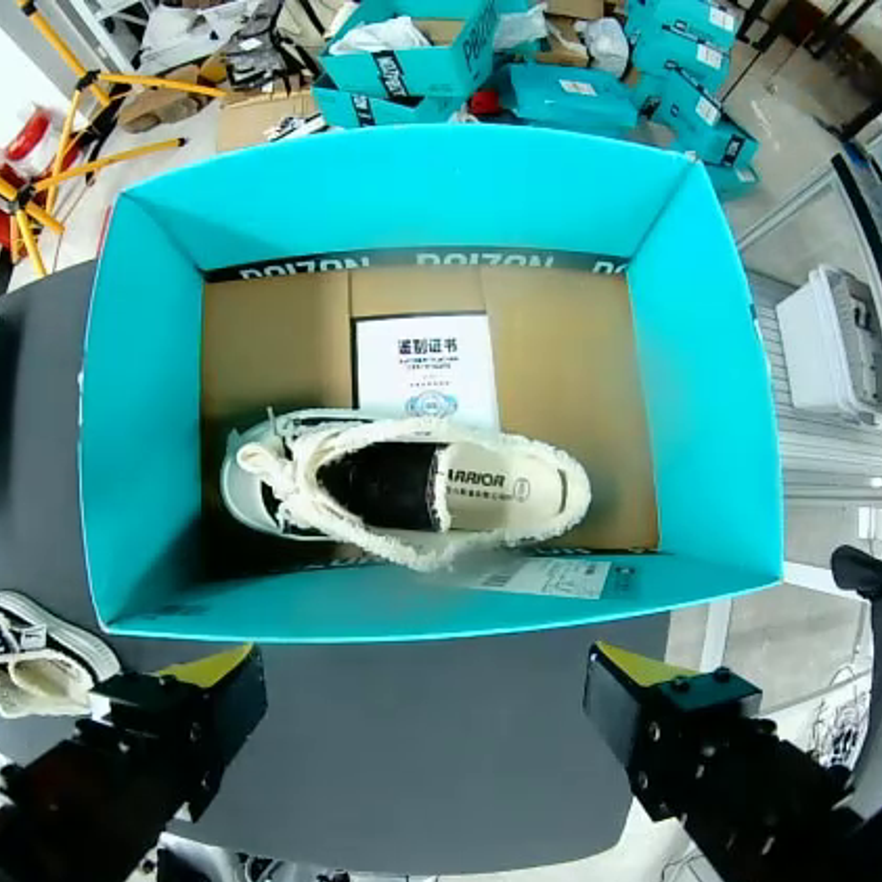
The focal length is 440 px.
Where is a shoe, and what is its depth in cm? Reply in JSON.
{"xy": [430, 491], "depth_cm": 26.9}
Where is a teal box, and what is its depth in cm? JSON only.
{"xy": [179, 239], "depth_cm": 26.1}
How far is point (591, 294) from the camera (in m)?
0.340
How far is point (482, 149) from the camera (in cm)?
21.1
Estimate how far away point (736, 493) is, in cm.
23.8
